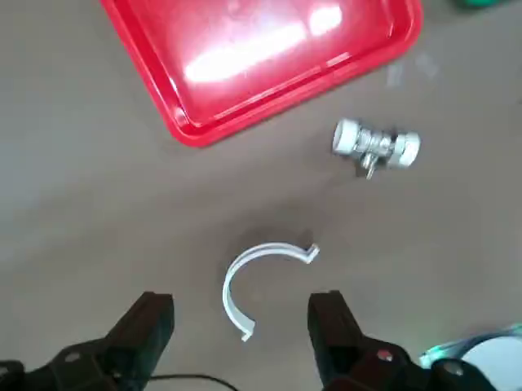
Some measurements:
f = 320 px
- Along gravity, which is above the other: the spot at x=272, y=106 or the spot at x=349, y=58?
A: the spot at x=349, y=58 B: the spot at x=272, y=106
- B: the spot at x=272, y=106
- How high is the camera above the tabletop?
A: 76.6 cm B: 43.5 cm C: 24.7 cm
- B: 43.5 cm
